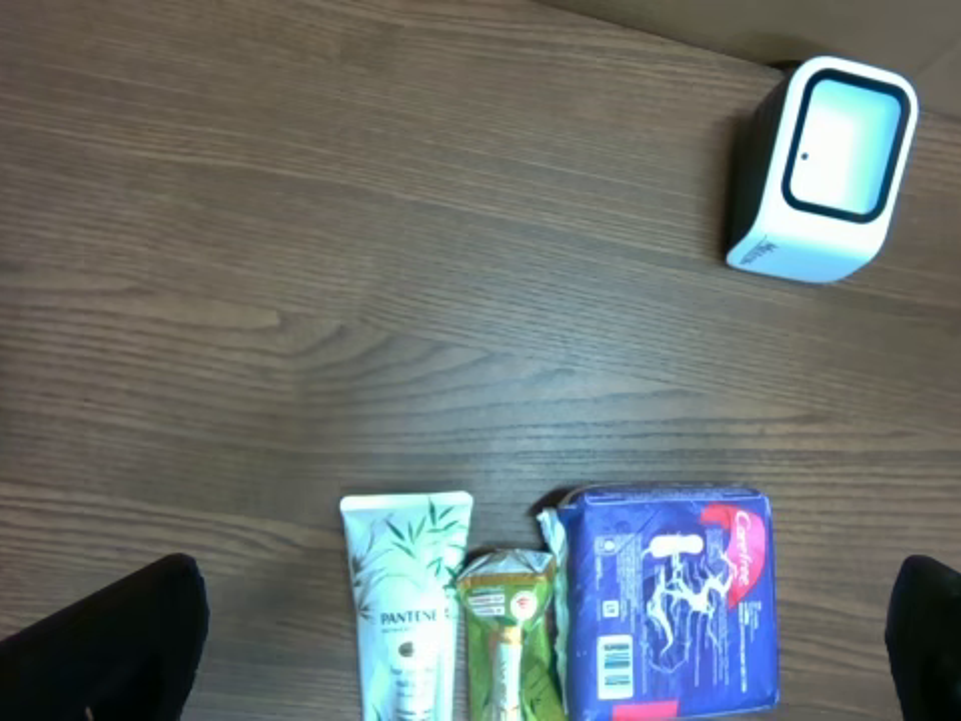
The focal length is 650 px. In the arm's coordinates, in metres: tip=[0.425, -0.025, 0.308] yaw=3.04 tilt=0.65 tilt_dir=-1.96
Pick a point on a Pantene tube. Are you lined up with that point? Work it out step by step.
Pantene tube: pixel (405, 529)
Where the gripper would land, going straight down: (427, 497)
Offset right in the image ≈ -0.013 m
Offset up in the image ≈ -0.018 m
Image right, in the arm's axes = (cos(yaw), sin(yaw)) = (cos(3.04), sin(3.04)) = (-0.995, 0.101)
Image up, in the arm's axes = (-sin(yaw), cos(yaw)) = (-0.101, -0.995)
Move = offset right · image right + offset up · image up = -0.013 · (-0.995, 0.101) + (-0.018) · (-0.101, -0.995) = (0.015, 0.017) m
Goal = tip + move = (0.425, -0.025) + (0.015, 0.017) = (0.440, -0.008) m
Length of the move = √(0.015² + 0.017²) = 0.023 m
Lined up (within 0.02 m)? 0.023 ≥ 0.02, so no
